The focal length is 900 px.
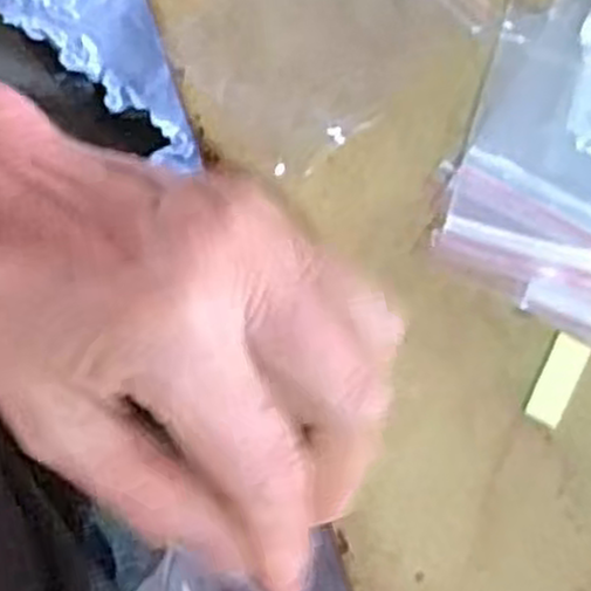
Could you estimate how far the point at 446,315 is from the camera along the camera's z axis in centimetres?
28.3

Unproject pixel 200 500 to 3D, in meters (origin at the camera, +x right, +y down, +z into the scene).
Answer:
(-0.022, 0.047, 0.210)

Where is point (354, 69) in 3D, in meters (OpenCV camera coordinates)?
(0.020, -0.077, 0.305)

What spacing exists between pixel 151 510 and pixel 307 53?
167mm

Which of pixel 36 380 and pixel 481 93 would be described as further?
pixel 481 93

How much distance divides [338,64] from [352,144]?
0.101 feet

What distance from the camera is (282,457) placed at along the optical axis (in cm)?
20.1

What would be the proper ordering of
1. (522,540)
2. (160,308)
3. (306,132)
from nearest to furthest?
(160,308)
(522,540)
(306,132)

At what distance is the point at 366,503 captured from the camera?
0.875ft

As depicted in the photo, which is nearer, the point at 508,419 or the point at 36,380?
the point at 36,380

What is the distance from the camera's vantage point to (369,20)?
0.312 meters

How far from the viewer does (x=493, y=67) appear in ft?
1.009

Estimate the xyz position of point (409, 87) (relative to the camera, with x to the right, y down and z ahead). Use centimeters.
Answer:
(3.8, -7.1, 30.5)

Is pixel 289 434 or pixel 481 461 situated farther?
pixel 481 461

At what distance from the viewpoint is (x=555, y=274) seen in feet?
0.940

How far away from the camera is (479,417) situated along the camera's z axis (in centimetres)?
27.6

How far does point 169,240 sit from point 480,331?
12.2cm

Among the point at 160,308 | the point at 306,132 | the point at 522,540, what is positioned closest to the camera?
the point at 160,308

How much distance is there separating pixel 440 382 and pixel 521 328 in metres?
0.031

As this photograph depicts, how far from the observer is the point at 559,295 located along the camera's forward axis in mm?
285

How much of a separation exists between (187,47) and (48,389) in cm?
14.4

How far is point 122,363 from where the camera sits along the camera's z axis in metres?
0.193

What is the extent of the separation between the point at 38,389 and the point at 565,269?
0.549 feet
